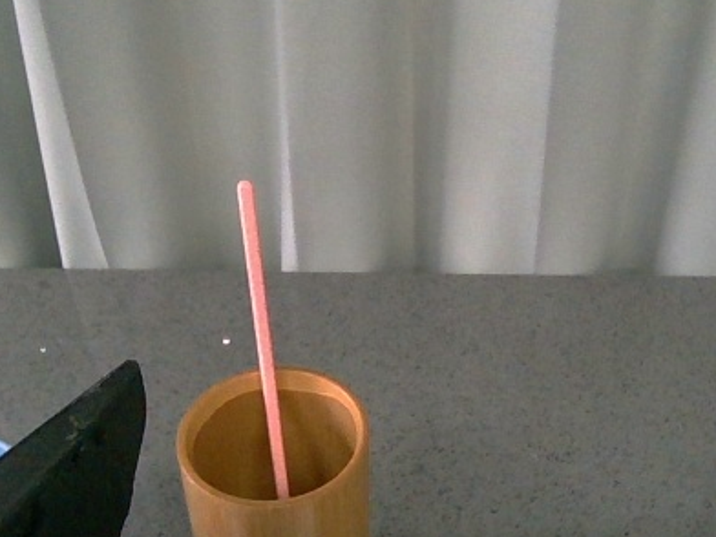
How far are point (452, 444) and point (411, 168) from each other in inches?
It comes to 9.6 inches.
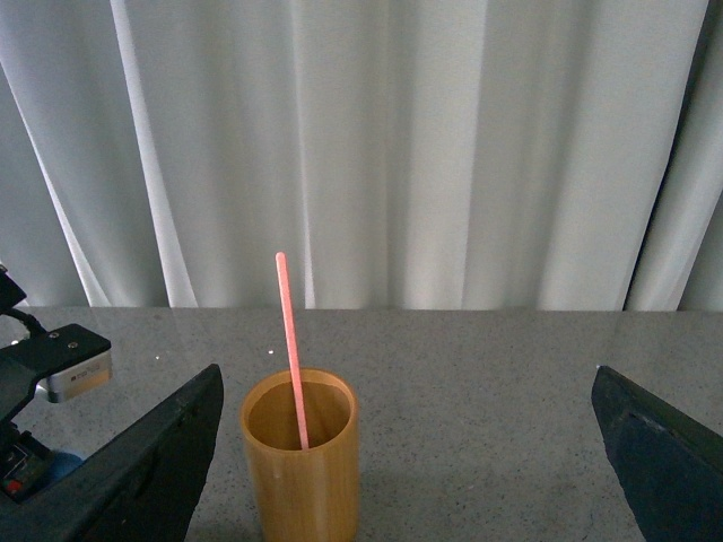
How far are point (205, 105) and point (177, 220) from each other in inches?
It comes to 5.9 inches.
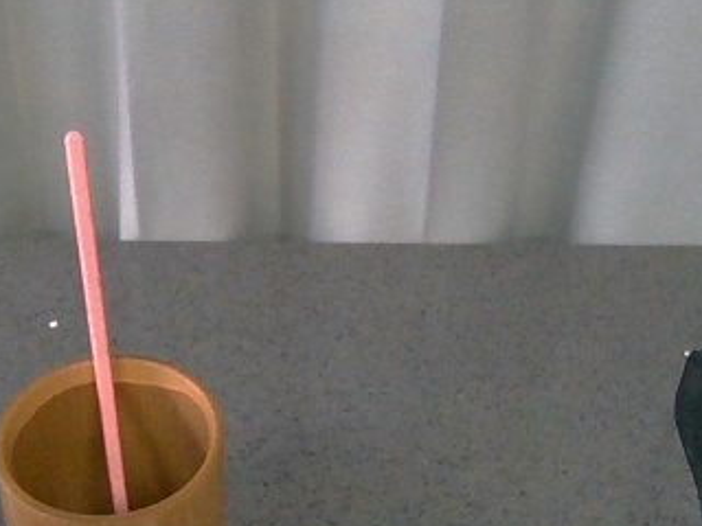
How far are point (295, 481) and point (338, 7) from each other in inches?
It comes to 11.5 inches.
